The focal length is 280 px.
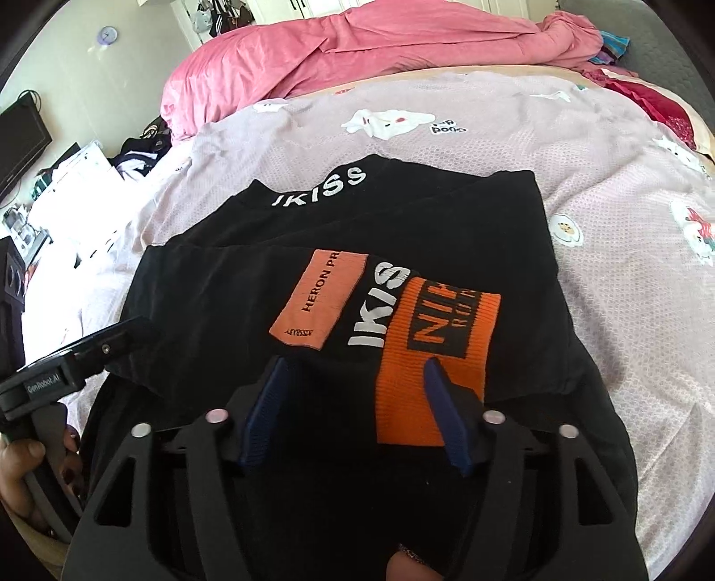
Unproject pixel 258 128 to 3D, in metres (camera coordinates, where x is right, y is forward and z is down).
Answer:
(-0.178, 0.414, -0.304)

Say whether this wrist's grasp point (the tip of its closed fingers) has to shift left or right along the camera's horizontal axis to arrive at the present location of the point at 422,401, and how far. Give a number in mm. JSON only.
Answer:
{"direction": "right", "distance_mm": 29}

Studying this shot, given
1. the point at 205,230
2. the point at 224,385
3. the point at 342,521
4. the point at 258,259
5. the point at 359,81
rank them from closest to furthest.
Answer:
the point at 342,521 < the point at 224,385 < the point at 258,259 < the point at 205,230 < the point at 359,81

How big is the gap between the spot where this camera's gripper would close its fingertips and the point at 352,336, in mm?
20

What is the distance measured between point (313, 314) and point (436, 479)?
0.110 metres

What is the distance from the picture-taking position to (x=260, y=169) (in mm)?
315

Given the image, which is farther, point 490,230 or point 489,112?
point 489,112

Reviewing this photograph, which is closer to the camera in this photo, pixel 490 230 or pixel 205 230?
pixel 490 230

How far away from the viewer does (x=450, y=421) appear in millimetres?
79

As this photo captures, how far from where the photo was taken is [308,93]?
656 mm

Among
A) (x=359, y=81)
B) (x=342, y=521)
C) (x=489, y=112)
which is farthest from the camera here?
(x=359, y=81)

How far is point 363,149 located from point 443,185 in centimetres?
12.2

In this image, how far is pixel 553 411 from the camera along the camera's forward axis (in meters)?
0.096

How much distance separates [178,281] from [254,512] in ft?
0.607

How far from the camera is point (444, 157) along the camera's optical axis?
0.758 ft

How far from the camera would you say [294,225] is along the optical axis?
219 mm

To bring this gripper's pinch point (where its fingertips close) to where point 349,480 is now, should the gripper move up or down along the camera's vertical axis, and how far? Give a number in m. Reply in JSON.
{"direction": "down", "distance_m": 0.047}

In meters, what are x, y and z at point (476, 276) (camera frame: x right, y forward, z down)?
(0.067, 0.142, -0.009)

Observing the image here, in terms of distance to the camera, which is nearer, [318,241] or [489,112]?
[318,241]

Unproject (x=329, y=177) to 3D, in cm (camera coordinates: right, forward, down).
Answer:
(-2.4, 23.8, -10.8)

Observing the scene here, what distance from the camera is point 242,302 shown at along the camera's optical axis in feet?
0.560

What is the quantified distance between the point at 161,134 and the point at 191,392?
223.7 cm

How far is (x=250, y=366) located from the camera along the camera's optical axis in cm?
14.2

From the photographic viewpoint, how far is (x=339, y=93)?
1.600 feet

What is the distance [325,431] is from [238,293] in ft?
0.361

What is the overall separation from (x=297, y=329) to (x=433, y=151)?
0.715 ft

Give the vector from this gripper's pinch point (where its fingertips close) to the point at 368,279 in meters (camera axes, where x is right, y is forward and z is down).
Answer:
(0.007, 0.032, -0.045)
